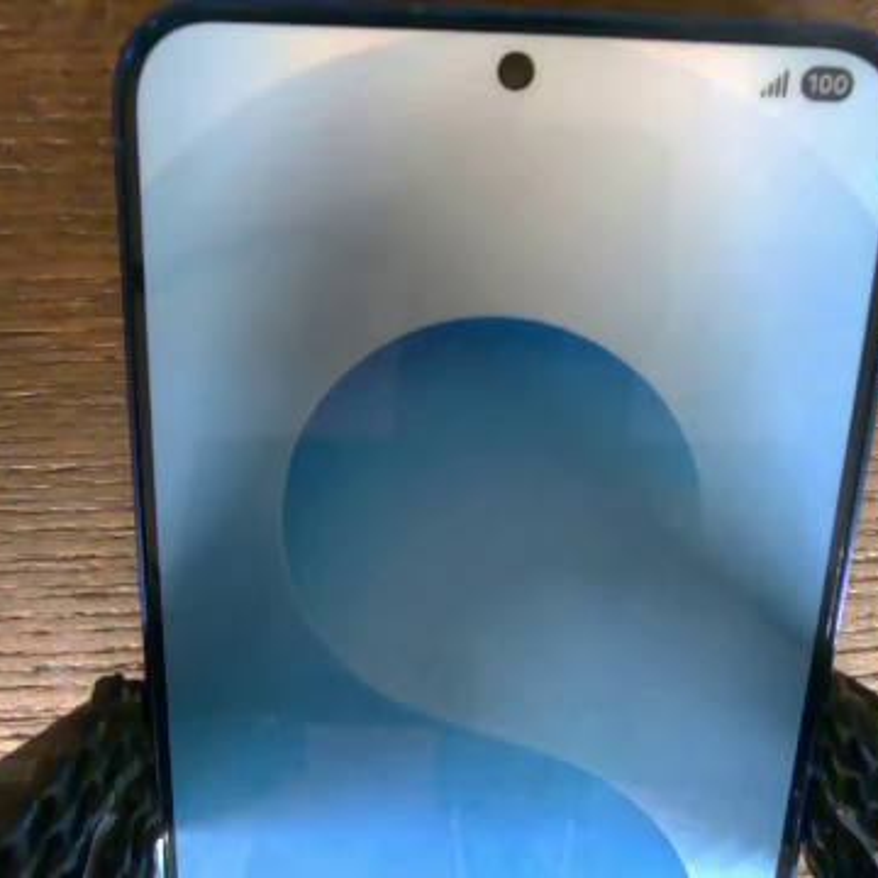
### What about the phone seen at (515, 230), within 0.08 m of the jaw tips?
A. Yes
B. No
A

